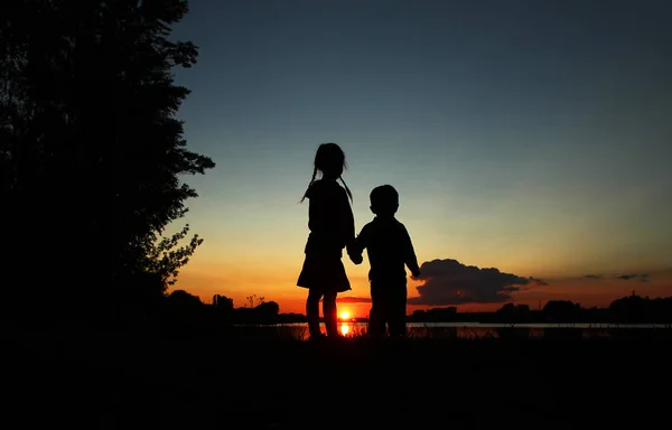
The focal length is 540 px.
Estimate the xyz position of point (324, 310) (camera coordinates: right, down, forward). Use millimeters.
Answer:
(-184, 1497, 8484)

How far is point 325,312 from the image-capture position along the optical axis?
8492mm

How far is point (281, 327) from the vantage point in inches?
371

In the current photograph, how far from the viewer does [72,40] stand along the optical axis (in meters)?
21.0

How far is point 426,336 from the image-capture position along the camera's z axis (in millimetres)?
7559

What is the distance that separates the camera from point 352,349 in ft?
19.4

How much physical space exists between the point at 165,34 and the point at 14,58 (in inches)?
239

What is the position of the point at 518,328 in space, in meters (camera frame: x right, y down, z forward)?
(2.72, 1.70, 8.11)

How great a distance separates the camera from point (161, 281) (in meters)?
22.0

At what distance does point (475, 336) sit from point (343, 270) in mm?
2211

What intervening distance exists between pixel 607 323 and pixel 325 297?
582cm

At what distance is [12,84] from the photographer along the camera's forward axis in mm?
19828

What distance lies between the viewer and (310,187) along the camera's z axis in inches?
331

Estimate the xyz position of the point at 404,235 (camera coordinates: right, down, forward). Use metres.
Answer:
(1.20, 0.36, 9.44)

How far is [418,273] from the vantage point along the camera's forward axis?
9.60 meters
